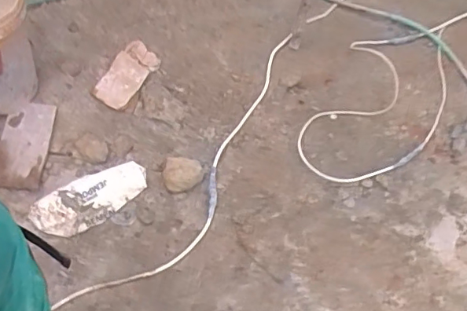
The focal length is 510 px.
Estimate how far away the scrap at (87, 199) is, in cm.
159.4
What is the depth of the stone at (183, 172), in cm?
163.0
